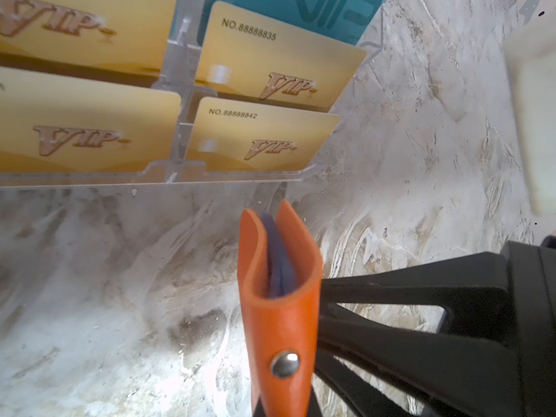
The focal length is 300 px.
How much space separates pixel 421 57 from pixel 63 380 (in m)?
0.386

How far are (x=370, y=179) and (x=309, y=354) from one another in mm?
224

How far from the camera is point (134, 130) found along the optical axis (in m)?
0.134

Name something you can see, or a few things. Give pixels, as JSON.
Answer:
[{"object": "clear acrylic tiered rack", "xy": [97, 179]}]

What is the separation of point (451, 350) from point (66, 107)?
0.152 metres

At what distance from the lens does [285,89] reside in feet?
0.528

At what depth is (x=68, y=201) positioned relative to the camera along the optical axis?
14.6 cm

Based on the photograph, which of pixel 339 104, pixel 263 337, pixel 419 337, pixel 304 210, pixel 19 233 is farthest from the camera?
pixel 339 104

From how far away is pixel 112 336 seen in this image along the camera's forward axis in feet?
0.495

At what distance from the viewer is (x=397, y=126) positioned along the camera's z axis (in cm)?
29.4

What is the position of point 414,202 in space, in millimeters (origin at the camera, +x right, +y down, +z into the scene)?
(142, -4, 305)

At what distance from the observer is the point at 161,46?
12.4 cm

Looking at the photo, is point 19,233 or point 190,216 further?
point 190,216

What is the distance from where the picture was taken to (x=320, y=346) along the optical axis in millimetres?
110

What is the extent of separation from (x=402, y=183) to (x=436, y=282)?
20.6 cm

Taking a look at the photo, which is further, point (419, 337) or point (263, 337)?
point (419, 337)

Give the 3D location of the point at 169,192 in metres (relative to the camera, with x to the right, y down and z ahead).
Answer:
(-0.061, -0.007, 0.172)

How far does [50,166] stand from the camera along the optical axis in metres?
0.133
